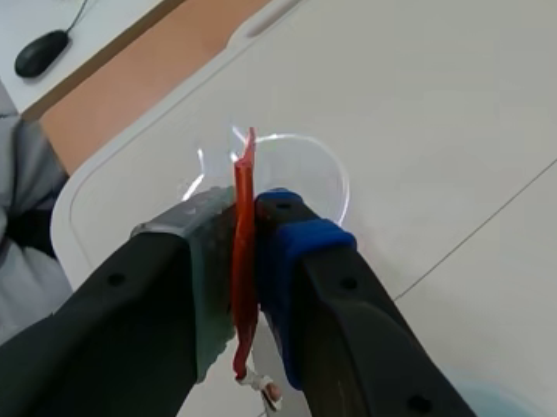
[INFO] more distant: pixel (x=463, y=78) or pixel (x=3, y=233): Pixel (x=3, y=233)
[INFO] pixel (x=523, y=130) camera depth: 36 cm
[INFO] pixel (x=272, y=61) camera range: 47 cm
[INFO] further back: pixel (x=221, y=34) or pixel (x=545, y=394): Pixel (x=221, y=34)
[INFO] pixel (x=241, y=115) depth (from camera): 46 cm
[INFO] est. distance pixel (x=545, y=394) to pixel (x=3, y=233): 109 cm
